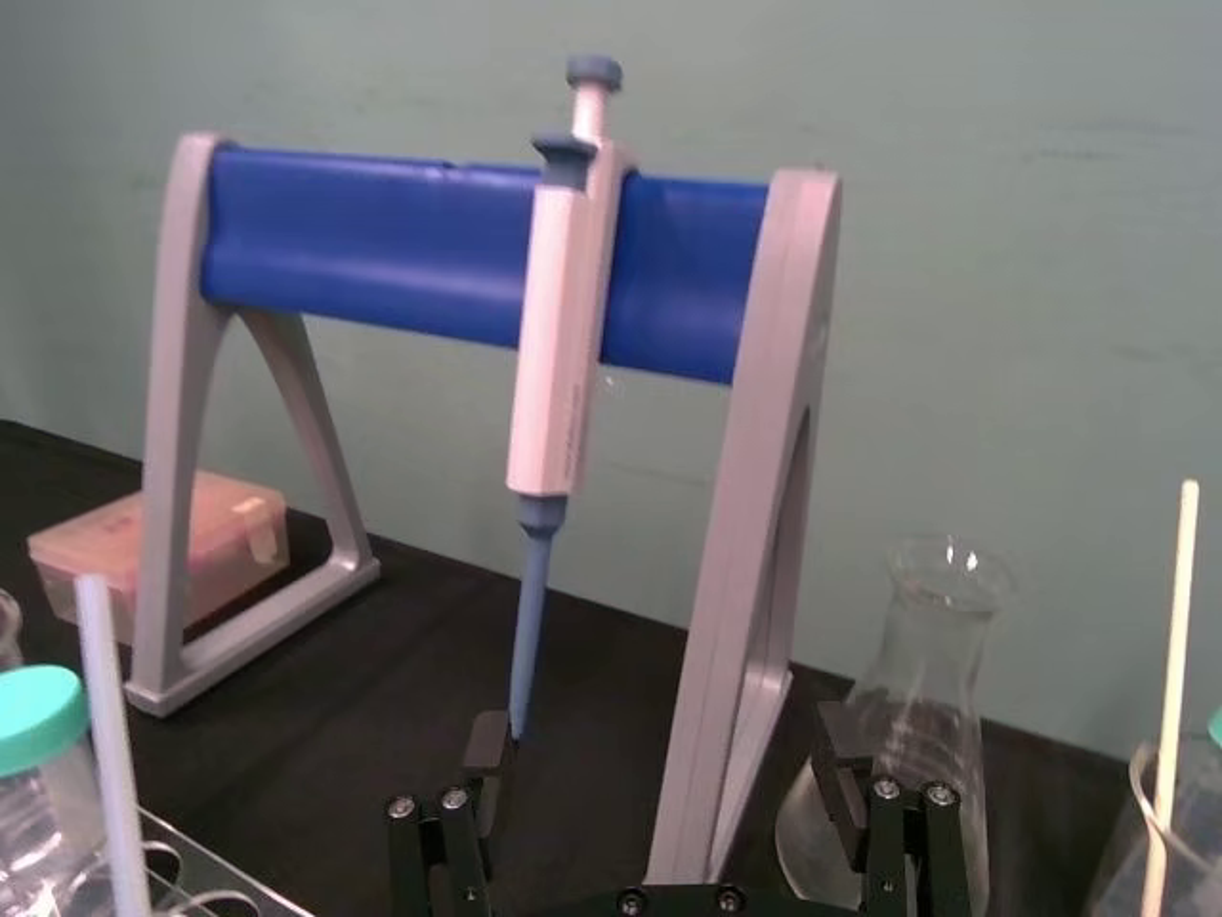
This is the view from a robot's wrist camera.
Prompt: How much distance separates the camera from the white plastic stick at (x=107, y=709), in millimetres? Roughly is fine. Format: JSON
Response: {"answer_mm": 184}

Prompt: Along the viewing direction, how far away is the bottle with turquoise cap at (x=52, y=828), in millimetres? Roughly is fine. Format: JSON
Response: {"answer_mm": 227}

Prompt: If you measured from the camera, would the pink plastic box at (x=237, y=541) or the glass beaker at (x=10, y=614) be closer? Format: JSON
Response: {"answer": "glass beaker"}

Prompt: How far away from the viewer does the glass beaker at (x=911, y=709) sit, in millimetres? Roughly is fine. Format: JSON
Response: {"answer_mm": 260}

